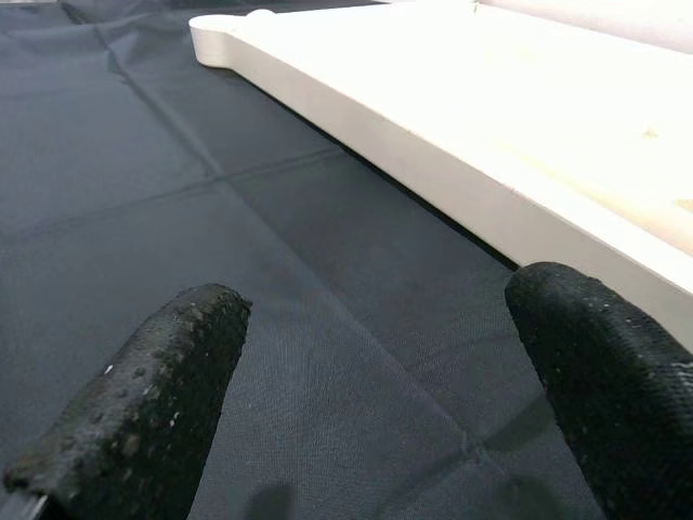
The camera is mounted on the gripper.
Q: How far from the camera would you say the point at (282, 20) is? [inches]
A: 14.5 in
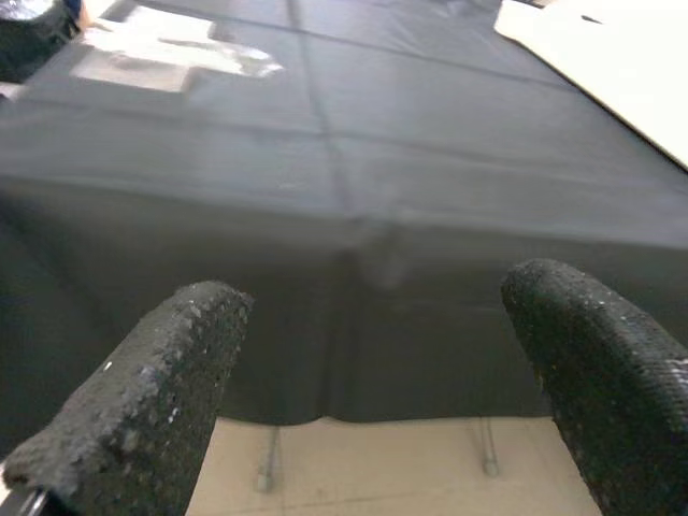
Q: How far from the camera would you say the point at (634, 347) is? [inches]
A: 2.5 in
